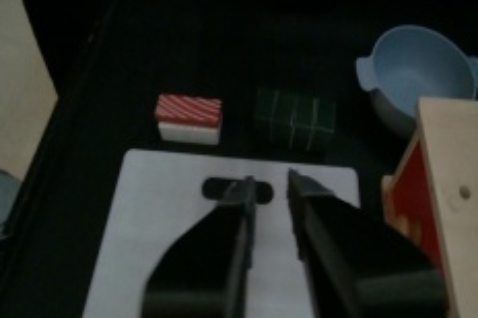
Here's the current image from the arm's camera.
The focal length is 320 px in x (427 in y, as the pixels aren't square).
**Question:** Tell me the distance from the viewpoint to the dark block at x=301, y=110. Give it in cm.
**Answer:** 36.5cm

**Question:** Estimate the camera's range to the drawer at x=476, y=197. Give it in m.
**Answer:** 0.237m

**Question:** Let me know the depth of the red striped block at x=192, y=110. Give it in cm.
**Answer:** 37.3cm

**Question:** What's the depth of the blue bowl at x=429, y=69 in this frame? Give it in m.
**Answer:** 0.401m

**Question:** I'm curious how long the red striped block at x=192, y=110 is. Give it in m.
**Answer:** 0.075m

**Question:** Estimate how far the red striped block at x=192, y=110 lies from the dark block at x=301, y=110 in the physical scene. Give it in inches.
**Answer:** 4.9in

